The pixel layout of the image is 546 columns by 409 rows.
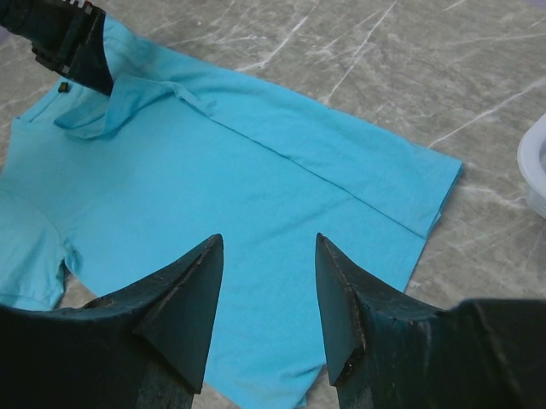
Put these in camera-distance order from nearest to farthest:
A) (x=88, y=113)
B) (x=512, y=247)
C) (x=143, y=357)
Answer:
(x=143, y=357) < (x=512, y=247) < (x=88, y=113)

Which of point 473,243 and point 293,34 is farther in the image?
point 293,34

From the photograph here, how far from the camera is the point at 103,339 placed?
0.051 metres

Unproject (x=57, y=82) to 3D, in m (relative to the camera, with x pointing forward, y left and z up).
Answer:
(0.557, 0.372, 0.202)

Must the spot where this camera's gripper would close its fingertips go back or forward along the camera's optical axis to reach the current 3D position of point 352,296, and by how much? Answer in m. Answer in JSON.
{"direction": "back", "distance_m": 0.068}

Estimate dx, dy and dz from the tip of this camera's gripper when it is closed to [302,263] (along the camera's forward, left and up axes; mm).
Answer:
(217, -30, -48)

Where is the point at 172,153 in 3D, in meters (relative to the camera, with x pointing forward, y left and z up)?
(0.454, 0.145, 0.066)

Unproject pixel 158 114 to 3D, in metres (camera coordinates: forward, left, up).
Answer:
(0.482, 0.175, 0.127)

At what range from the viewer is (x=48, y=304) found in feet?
1.401

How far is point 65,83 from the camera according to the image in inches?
21.34

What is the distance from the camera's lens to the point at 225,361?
0.354 metres

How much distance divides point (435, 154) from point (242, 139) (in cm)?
23.0

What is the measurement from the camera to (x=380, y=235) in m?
0.356

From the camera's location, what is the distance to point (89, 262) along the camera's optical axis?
43.3 cm

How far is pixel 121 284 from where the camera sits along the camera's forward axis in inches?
16.23

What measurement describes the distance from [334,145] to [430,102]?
0.122 meters

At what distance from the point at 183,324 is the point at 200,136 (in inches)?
15.37

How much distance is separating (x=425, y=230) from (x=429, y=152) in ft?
0.288

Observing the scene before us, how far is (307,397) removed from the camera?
328 mm

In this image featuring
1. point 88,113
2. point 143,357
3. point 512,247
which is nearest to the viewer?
point 143,357

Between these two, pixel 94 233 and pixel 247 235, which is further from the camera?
pixel 94 233

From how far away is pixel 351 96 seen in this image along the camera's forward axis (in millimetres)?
419

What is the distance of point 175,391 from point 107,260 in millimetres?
395

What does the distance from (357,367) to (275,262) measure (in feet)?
1.019

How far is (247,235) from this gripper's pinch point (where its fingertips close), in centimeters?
24.6

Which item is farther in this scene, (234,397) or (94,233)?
(94,233)

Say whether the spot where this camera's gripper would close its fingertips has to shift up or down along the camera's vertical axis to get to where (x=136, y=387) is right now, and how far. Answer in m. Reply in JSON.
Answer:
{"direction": "down", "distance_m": 0.019}
